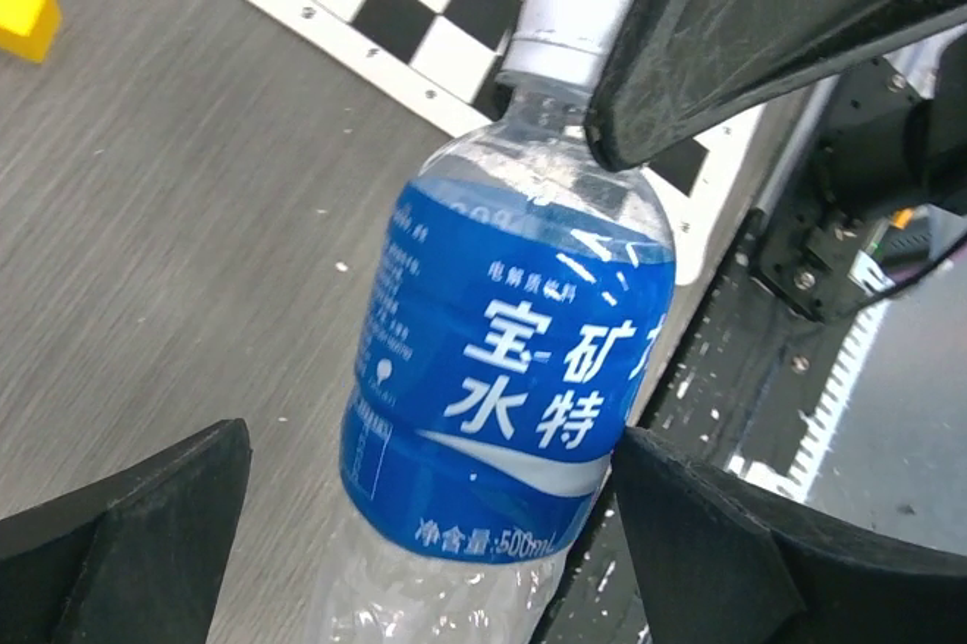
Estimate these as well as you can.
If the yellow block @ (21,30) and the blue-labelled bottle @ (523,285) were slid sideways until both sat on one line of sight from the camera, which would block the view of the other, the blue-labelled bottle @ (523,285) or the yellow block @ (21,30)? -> The blue-labelled bottle
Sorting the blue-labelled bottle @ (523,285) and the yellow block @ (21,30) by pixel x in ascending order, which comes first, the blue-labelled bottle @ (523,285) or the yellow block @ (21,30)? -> The yellow block
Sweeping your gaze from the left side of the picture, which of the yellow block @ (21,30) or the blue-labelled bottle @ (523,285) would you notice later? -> The blue-labelled bottle
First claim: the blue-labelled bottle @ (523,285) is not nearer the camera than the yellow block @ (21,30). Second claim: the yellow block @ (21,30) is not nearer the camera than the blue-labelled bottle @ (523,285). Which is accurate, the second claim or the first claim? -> The second claim
